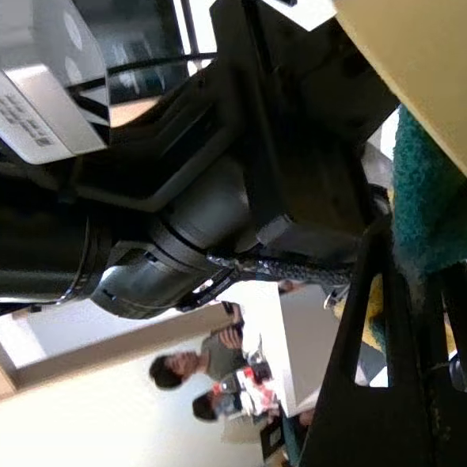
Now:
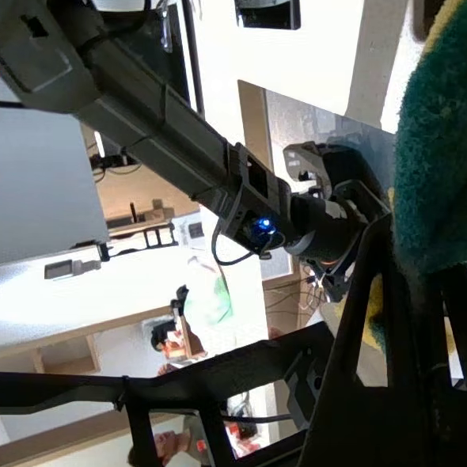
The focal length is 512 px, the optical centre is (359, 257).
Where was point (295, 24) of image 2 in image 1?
[293, 0]
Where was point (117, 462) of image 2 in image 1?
[142, 375]
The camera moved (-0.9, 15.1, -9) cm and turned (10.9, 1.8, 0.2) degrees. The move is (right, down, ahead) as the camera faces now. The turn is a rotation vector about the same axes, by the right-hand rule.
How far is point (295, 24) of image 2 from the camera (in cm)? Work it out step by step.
Same point in image 1: (293, 0)
Lens distortion: small
With the camera's turn undone = (293, 0) rotated by (-10.9, -1.8, -0.2) degrees = (281, 112)
Parallax in y = 112 - 24 = 88 px
Pixels from centre = 112 - 257 = -145 px
Depth = (focal length * move down - pixels from centre * move ahead) / parallax = (512 * 15.1 - (-145) * (-9)) / 88 = (7731.2 - 1305) / 88 = 6426.2 / 88 = 73.0 cm
